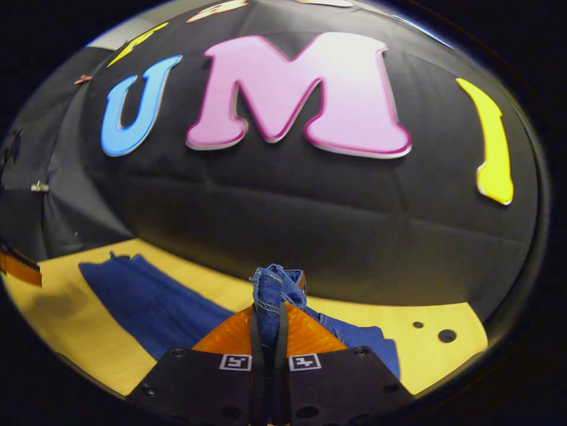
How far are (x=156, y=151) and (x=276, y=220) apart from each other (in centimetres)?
37.2

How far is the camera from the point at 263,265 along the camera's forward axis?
46.6 centimetres

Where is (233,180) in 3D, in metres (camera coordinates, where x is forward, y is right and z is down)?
(0.374, -0.102, -0.076)

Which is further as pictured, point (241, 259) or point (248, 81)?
point (241, 259)

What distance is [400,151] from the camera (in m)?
0.28

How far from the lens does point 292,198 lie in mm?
361

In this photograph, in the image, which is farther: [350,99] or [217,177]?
[217,177]

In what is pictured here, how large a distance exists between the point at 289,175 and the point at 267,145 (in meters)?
0.07

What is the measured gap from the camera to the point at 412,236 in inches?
13.33

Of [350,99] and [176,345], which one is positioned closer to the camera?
[176,345]

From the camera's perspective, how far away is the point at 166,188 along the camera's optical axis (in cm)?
42.8

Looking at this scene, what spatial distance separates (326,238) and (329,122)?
0.849ft

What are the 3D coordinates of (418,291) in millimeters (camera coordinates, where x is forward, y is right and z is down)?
(417, 412, 258)

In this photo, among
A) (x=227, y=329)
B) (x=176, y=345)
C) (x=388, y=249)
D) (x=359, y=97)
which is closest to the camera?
(x=227, y=329)

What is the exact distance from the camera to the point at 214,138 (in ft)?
1.12

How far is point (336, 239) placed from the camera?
0.39 metres

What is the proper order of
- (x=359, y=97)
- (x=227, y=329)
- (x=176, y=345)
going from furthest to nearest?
(x=359, y=97) > (x=176, y=345) > (x=227, y=329)

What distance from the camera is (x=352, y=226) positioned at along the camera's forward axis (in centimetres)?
36.0

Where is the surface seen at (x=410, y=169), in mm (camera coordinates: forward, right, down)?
(278, 229, -88)

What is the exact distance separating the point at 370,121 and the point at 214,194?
36.0cm

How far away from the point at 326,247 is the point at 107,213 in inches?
32.69

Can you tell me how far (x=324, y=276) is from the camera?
0.44 metres

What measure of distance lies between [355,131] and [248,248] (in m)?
0.37
